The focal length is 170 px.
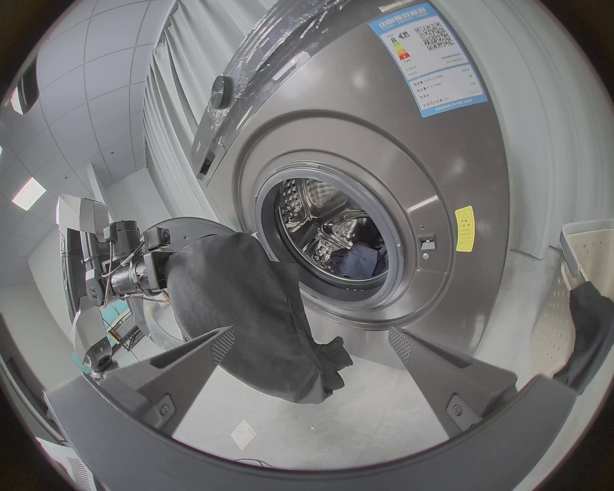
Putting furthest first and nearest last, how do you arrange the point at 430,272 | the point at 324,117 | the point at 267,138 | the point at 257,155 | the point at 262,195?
the point at 262,195 → the point at 257,155 → the point at 267,138 → the point at 430,272 → the point at 324,117

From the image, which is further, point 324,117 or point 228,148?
point 228,148

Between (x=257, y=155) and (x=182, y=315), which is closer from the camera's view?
(x=182, y=315)

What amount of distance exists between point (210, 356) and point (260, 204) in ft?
0.994

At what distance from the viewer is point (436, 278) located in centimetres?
19.2

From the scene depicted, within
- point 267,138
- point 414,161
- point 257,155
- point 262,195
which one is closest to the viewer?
point 414,161

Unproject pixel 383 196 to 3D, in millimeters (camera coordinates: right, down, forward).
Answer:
(92, -58, 186)

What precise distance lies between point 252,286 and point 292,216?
45.0 cm

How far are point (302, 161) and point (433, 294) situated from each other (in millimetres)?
275

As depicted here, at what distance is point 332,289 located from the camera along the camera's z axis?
421 mm

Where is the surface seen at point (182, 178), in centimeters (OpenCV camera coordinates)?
(-119.7, -63.4, 129.9)

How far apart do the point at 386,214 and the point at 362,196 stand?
0.120 ft

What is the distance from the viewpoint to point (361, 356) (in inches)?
19.09

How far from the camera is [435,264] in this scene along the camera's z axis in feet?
0.606

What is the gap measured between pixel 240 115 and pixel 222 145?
0.090 m

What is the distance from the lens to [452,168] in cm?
11.8

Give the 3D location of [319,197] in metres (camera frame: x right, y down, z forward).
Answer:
(0.047, -0.177, 0.605)

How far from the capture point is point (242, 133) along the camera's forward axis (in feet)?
0.773

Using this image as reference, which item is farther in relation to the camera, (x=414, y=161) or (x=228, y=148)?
(x=228, y=148)

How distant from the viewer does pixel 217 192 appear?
0.408m

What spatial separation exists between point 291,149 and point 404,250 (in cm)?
21.2

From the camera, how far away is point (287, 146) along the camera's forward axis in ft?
0.727

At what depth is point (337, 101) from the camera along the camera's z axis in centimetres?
14.1
